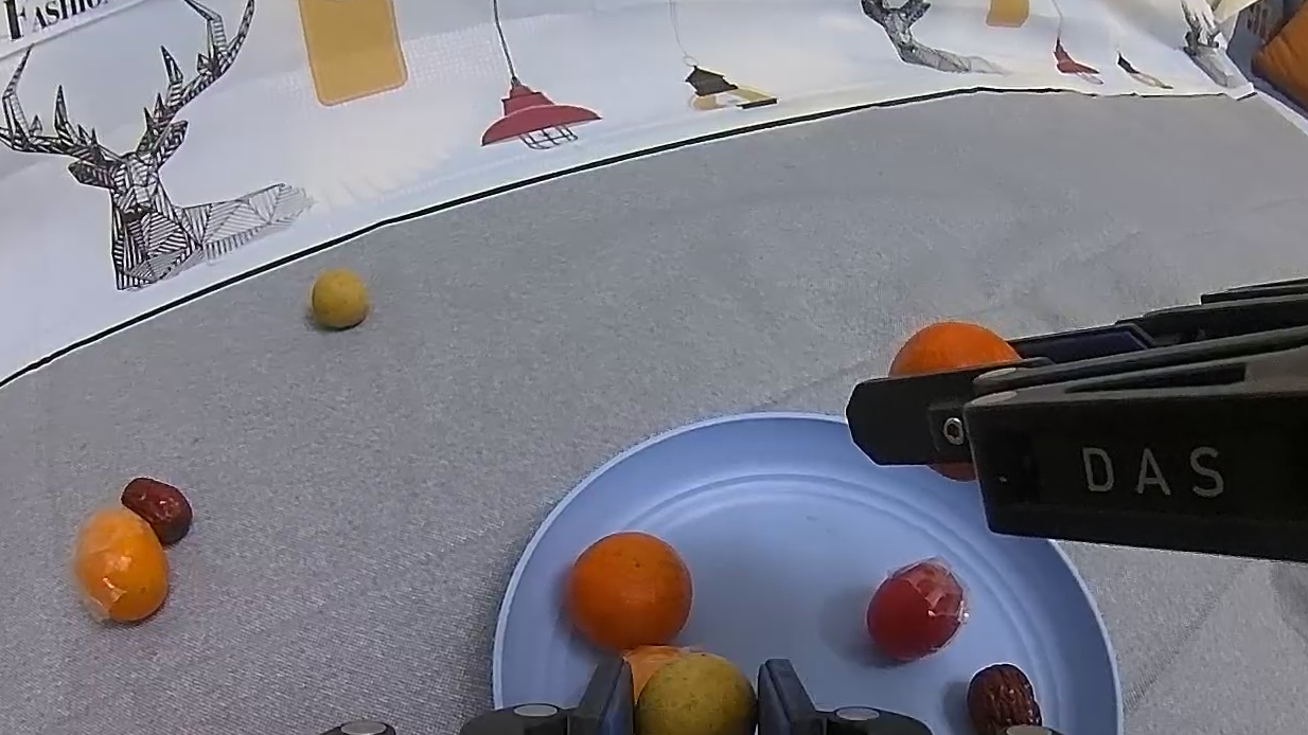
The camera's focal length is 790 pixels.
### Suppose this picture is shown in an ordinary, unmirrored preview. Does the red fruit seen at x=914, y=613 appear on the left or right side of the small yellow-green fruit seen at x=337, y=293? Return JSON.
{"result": "right"}

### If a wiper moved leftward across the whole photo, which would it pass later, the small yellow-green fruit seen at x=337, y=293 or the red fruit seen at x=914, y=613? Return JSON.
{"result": "the small yellow-green fruit"}

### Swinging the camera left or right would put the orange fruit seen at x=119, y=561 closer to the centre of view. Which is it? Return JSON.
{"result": "left"}

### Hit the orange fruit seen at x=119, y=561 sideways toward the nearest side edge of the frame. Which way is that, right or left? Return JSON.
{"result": "left"}

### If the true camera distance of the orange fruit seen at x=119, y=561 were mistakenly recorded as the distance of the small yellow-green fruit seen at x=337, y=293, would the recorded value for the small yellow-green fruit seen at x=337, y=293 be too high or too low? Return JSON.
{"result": "too low"}

